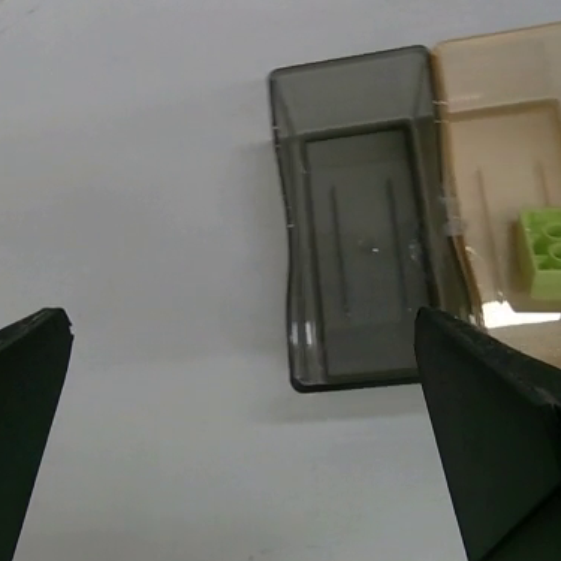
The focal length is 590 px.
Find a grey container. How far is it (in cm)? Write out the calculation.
Location: (373, 259)
Edge pixels: (356, 57), (383, 384)
Span in the image = sqrt((383 - 356)**2 + (384 - 57)**2) = 328 px
True span ~ 16.6 cm
Depth = focal length * true span / span in the image = 590 * 16.6 / 328 = 29.9 cm
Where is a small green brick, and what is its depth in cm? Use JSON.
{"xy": [560, 256], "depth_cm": 28.8}
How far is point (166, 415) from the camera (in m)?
0.324
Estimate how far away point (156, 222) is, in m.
0.358
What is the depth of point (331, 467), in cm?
29.9
